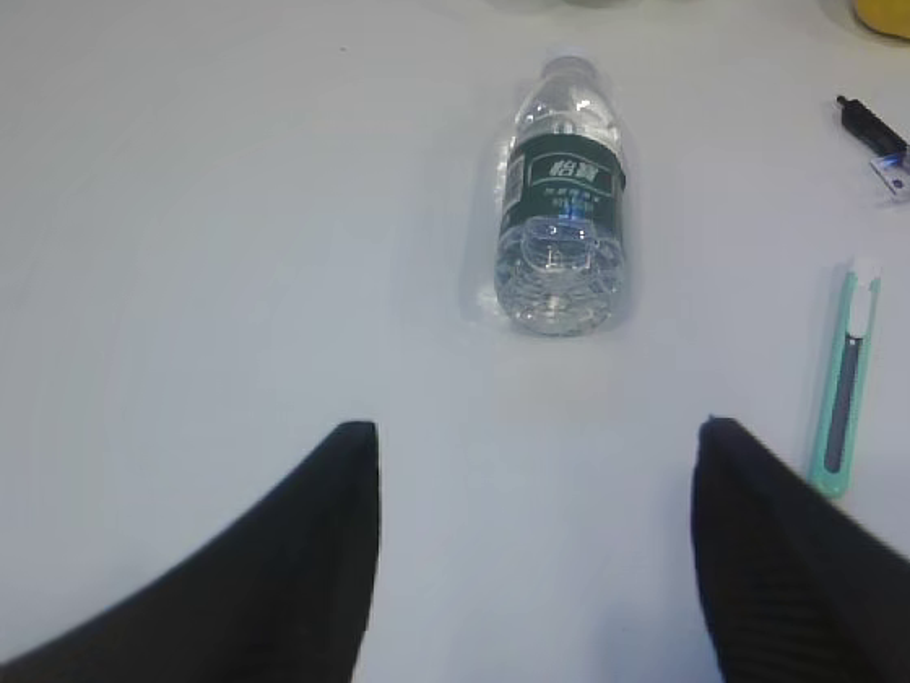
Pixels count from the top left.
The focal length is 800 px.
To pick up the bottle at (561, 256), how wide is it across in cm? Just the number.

5.7

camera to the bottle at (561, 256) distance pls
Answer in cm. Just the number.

36.2

